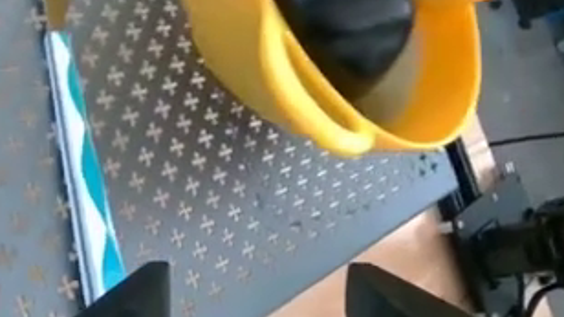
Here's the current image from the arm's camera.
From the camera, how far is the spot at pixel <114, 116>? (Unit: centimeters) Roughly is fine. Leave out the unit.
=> 21
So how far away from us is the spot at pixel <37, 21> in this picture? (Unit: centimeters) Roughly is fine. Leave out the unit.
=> 19
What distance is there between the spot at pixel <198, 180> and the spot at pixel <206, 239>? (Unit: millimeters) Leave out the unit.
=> 23
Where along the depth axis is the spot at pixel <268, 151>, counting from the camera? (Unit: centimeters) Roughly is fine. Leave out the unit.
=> 26
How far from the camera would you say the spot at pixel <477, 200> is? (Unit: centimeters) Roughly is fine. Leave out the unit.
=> 71
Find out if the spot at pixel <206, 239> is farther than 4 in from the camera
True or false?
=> true
